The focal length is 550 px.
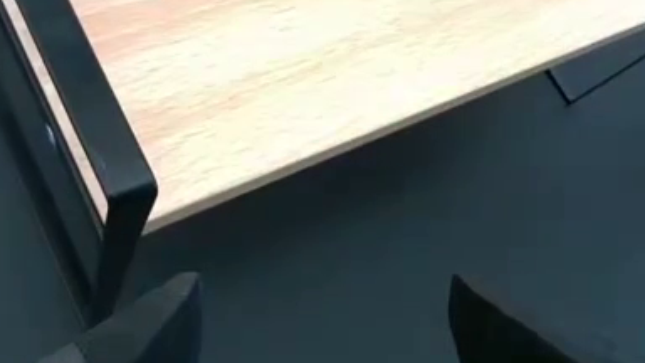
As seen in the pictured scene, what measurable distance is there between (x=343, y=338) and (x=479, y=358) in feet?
0.718

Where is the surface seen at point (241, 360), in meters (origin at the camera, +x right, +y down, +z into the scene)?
(-0.043, 0.093, 0.276)

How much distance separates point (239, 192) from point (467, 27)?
11.5 cm

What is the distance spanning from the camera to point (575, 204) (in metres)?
0.413

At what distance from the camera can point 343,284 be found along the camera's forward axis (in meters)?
0.316

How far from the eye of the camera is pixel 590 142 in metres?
0.444

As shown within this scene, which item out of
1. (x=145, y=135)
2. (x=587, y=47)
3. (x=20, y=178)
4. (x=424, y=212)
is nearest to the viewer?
(x=145, y=135)

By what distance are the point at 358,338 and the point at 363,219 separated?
0.073 metres

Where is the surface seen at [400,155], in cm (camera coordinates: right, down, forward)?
(5.1, -1.7, 36.8)

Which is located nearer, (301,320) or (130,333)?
(130,333)

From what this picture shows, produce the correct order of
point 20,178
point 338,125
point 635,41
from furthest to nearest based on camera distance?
point 635,41
point 20,178
point 338,125

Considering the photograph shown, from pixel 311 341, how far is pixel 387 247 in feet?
0.255

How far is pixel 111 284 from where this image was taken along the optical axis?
174 millimetres

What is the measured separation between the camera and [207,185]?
0.480ft

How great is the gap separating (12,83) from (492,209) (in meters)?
0.308

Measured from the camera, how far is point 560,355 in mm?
71

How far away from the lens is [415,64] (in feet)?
0.640

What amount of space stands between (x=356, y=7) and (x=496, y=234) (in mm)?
228

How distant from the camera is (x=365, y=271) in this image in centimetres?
32.5

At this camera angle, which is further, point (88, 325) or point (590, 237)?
point (590, 237)

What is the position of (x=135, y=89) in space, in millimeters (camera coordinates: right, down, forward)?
(-52, -25, 149)

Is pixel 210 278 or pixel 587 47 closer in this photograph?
pixel 587 47

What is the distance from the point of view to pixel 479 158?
393 mm
